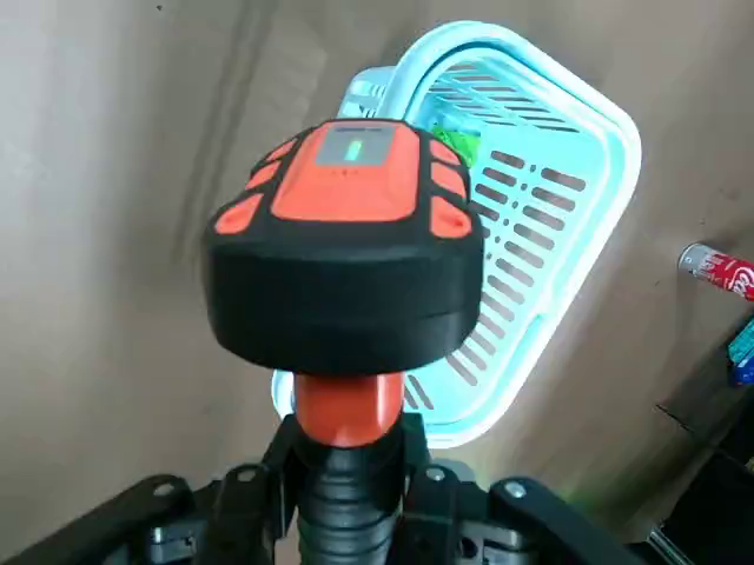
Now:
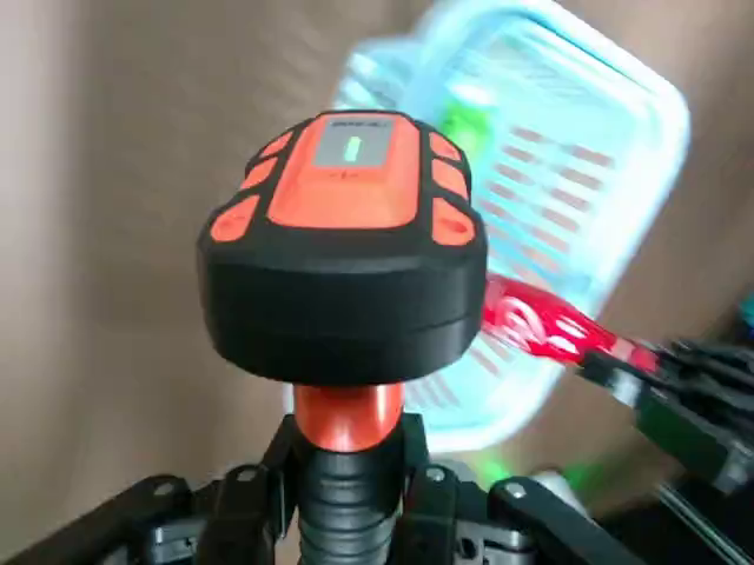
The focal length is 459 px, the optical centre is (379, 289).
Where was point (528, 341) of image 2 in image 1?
moved
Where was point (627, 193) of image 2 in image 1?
[595, 214]
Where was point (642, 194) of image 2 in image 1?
[608, 216]
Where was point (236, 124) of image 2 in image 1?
[242, 134]
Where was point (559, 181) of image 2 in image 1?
[535, 202]
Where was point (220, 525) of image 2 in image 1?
on the gripper
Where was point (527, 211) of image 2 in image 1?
[506, 229]
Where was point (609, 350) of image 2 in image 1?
moved
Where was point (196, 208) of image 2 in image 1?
[199, 210]
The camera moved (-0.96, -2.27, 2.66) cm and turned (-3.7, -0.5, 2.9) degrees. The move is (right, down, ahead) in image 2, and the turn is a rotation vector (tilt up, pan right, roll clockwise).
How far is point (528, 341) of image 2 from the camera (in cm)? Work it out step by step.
Match in image 1: it moved, so can't triangulate
Depth by eye ≈ 35.2 cm
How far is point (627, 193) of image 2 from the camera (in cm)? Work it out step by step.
Match in image 1: (595, 214)
Lens distortion: small
With the camera's turn undone = (595, 214) rotated by (3.7, 0.5, -2.9) degrees = (598, 172)
Parallax in x = 598 - 627 = -29 px
Pixels from centre = 598 - 379 = 219 px
Depth = (focal length · move right - pixels from centre · move ahead) / parallax = (459 · (-0.96) - 219 · 2.66) / (-29) = (-440.64 - 582.54) / (-29) = -1023.18 / (-29) = 35.3 cm
